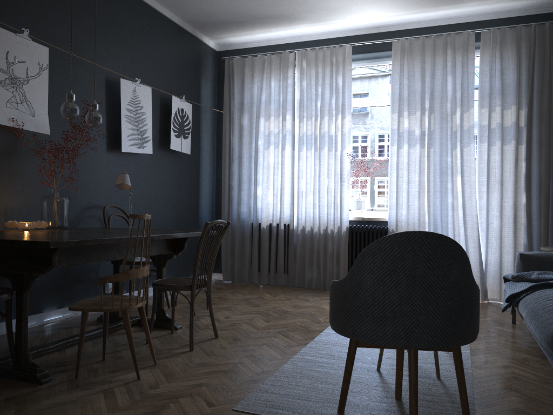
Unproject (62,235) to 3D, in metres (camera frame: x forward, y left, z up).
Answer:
(2.61, 1.16, -0.11)

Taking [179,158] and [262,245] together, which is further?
[262,245]

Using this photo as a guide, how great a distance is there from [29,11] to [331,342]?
321 centimetres

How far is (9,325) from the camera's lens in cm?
241

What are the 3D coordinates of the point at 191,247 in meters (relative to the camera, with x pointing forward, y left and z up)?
(5.68, 1.01, -0.39)

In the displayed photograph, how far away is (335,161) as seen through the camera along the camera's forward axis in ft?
17.7

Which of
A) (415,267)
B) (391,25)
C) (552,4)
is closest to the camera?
(415,267)

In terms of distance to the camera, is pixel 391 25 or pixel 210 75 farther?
pixel 210 75

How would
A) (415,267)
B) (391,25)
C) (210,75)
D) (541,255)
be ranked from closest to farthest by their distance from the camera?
(415,267) → (541,255) → (391,25) → (210,75)

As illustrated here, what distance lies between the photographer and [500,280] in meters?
4.84

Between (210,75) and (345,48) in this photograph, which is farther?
(210,75)

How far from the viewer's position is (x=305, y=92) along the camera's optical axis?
559 centimetres

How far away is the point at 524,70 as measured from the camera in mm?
4779

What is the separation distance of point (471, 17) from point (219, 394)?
4.71 m

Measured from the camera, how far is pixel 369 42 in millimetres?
5310

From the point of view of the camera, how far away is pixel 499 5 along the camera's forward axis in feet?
15.8

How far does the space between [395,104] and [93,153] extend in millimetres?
3149

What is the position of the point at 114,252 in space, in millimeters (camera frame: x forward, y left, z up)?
(2916, 985, -228)

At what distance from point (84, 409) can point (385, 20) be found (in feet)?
15.7

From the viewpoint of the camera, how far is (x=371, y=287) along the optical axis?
1886mm

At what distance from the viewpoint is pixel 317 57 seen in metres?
5.52

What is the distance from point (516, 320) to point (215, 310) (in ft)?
8.37

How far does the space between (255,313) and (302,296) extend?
99cm
